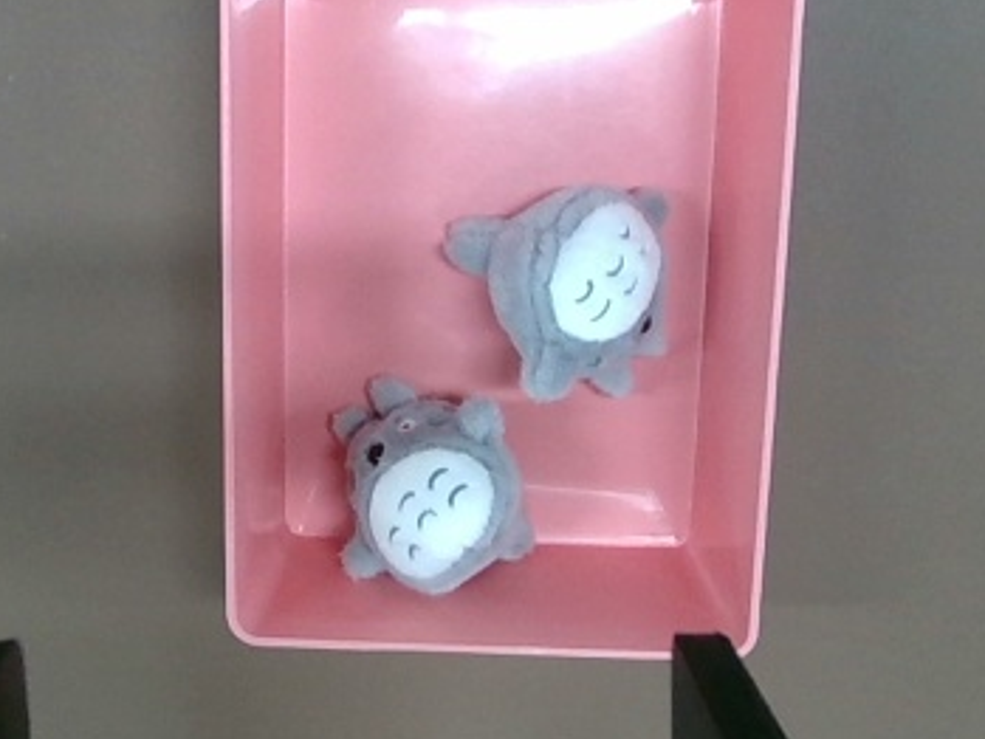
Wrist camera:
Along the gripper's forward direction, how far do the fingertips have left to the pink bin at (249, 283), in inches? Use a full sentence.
To be level with the pink bin, the gripper must still advance 14 in.
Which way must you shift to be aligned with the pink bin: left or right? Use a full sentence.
The side of the gripper that the pink bin is on is the left.
